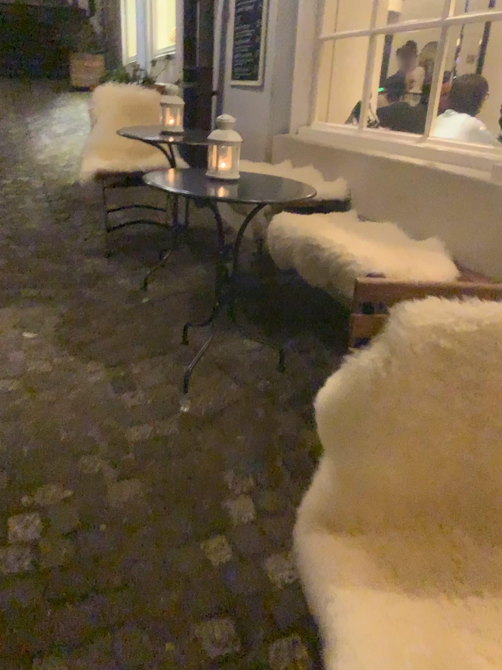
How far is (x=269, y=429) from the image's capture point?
1923mm

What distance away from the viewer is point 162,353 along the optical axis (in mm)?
2311

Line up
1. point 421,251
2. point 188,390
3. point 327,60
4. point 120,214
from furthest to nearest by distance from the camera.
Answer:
point 120,214 → point 327,60 → point 188,390 → point 421,251

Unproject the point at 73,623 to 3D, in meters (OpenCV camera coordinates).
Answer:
(-0.41, 0.68, 1.28)

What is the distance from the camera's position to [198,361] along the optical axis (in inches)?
88.9

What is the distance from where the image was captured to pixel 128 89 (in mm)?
3379

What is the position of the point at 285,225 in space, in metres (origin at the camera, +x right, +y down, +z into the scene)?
(0.15, -0.43, 2.33)

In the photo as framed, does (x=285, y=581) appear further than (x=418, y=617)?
Yes

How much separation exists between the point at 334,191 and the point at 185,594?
6.25 feet

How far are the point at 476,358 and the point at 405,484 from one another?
247mm

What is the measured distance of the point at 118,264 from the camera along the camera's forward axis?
313cm

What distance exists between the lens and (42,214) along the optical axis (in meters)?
3.77

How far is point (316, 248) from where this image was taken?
6.91 feet

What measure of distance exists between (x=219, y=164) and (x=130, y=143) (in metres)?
1.65

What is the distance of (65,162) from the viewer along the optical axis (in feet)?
16.0

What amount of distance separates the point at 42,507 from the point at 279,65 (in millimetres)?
2720

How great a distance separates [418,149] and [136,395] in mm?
1508

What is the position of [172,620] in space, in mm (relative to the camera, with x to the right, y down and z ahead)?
(-183, 693, 1310)

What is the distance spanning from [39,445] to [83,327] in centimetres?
80

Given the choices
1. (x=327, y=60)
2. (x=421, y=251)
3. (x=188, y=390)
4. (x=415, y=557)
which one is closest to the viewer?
(x=415, y=557)

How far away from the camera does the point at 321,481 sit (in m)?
0.99

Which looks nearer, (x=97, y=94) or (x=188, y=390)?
(x=188, y=390)

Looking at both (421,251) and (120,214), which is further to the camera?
(120,214)
